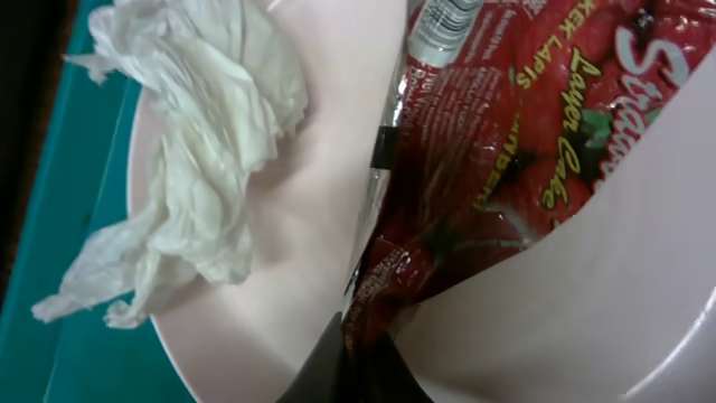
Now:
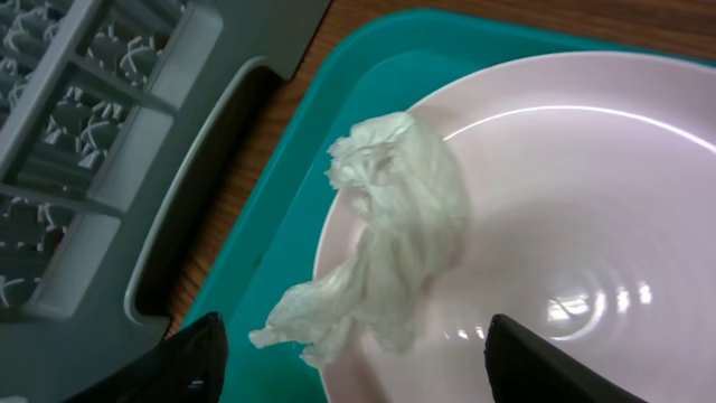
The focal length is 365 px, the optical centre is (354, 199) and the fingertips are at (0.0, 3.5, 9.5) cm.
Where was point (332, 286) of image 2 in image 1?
[142, 217]
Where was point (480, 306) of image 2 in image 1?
[342, 204]
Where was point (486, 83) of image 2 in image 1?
out of view
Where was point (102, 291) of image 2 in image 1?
out of view
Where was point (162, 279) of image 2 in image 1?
out of view
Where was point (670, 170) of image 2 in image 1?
out of view
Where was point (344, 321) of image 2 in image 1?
[149, 258]
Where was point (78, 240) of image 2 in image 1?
out of view
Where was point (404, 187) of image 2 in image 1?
[188, 57]
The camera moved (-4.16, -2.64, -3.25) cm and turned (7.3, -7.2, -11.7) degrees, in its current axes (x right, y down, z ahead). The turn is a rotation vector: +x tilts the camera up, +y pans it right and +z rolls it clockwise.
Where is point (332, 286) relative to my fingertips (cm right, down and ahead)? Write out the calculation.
Same point in image 1: (142, 217)
Lens distortion: small
With the camera's turn undone = (142, 217) rotated by (-7.3, 7.2, 11.7) degrees = (194, 225)
Parallax in x = 194 - 332 = -138 px
Pixels from centre = 194 - 354 = -160 px
Depth = (focal length · move right - pixels from centre · move ahead) / parallax = (365 · (-4.16) - (-160) · (-3.25)) / (-138) = (-1518.4 - 520) / (-138) = -2038.4 / (-138) = 14.8 cm
Right of the camera = (x - centre x) · depth / focal length = (332 - 354) · 14.8 / 365 = -0.9 cm
Down from the camera = (y - centre y) · depth / focal length = (286 - 199) · 14.8 / 365 = 3.5 cm
Offset = (right, down, depth) - fingertips = (-0.9, 3.5, 14.8) - (0.0, 3.5, 9.5) = (-0.9, 0.0, 5.3) cm
Between the fingers? no
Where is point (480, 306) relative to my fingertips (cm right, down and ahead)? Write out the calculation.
Same point in image 1: (342, 204)
Lens distortion: small
With the camera's turn undone = (342, 204) rotated by (-7.3, 7.2, 11.7) degrees = (382, 253)
Parallax in x = 382 - 480 = -98 px
Pixels from centre = 382 - 354 = 28 px
Depth = (focal length · move right - pixels from centre · move ahead) / parallax = (365 · (-4.16) - 28 · (-3.25)) / (-98) = (-1518.4 - (-91)) / (-98) = -1427.4 / (-98) = 14.6 cm
Right of the camera = (x - centre x) · depth / focal length = (480 - 354) · 14.6 / 365 = 5.0 cm
Down from the camera = (y - centre y) · depth / focal length = (306 - 199) · 14.6 / 365 = 4.3 cm
Offset = (right, down, depth) - fingertips = (5.0, 4.3, 14.6) - (0.0, 3.5, 9.5) = (5.0, 0.8, 5.1) cm
Between the fingers? no
